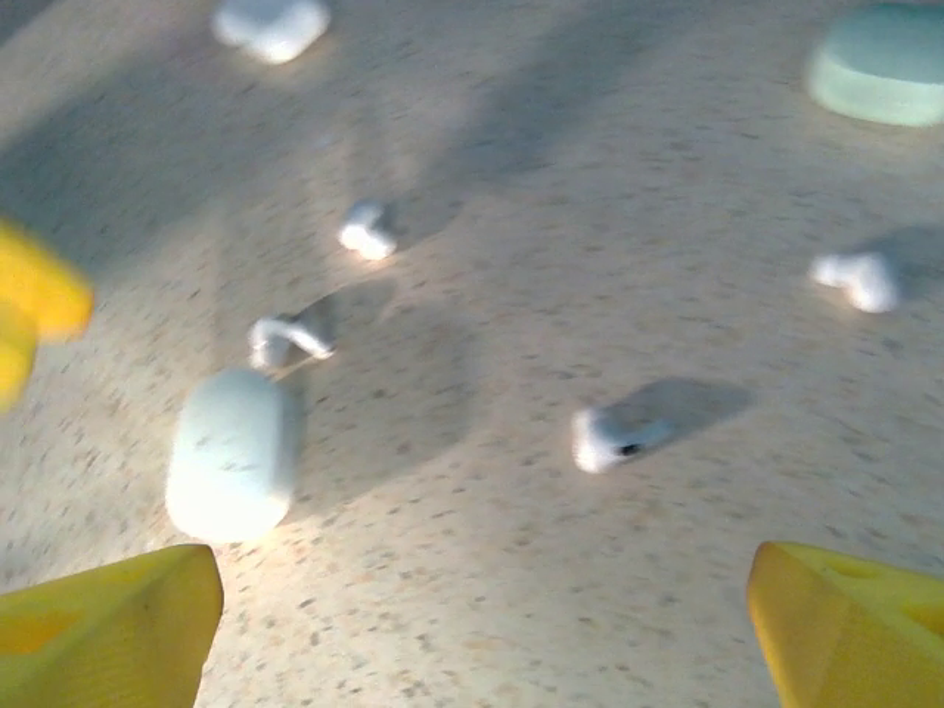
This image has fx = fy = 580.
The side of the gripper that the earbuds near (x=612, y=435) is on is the right.
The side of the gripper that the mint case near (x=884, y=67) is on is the right.
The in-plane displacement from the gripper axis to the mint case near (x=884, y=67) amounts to 149 millimetres right and 76 millimetres up.
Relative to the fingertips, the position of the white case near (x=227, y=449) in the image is higher.
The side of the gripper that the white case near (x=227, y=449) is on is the left.
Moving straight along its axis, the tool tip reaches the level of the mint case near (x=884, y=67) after 169 millimetres.
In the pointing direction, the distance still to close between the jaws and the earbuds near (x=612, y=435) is 88 millimetres.
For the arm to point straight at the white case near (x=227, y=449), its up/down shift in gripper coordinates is 40 millimetres down.
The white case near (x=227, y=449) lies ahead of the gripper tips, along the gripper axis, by 92 millimetres.
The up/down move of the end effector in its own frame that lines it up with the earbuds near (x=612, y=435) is 32 millimetres down.
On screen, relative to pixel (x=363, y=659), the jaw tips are higher.
